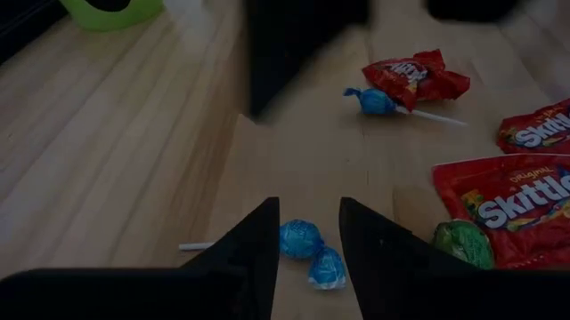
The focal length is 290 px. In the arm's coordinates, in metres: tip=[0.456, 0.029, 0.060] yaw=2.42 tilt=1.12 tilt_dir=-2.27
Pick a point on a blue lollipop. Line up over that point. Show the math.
Blue lollipop: at (301, 239)
Going straight down, the gripper lands at: (313, 266)
Gap right in the image ~ -0.006 m
Gap up in the image ~ 0.012 m
Image right, in the arm's axes = (cos(yaw), sin(yaw)) = (cos(2.42), sin(2.42)) = (-0.751, 0.661)
Image up, in the arm's axes = (-sin(yaw), cos(yaw)) = (-0.661, -0.751)
Move = gap right * image right + gap up * image up = -0.006 * (-0.751, 0.661) + 0.012 * (-0.661, -0.751) = (-0.003, -0.013) m
Goal = tip + move = (0.456, 0.029) + (-0.003, -0.013) = (0.453, 0.016) m
Distance to move = sqrt((-0.003)**2 + (-0.013)**2) = 0.013 m
Lined up before the move (within 0.02 m)? 0.013 < 0.02, so yes
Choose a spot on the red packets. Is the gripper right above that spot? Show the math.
Red packets: at (507, 200)
Going straight down, the gripper lands at: (313, 266)
Gap right in the image ~ 0.107 m
Gap up in the image ~ 0.031 m
Image right, in the arm's axes = (cos(yaw), sin(yaw)) = (cos(2.42), sin(2.42)) = (-0.751, 0.661)
Image up, in the arm's axes = (-sin(yaw), cos(yaw)) = (-0.661, -0.751)
Move = gap right * image right + gap up * image up = 0.107 * (-0.751, 0.661) + 0.031 * (-0.661, -0.751) = (-0.101, 0.047) m
Goal = tip + move = (0.456, 0.029) + (-0.101, 0.047) = (0.355, 0.076) m
Distance to move = sqrt((-0.101)**2 + 0.047**2) = 0.111 m
Lined up (within 0.02 m)? 0.111 >= 0.02, so no
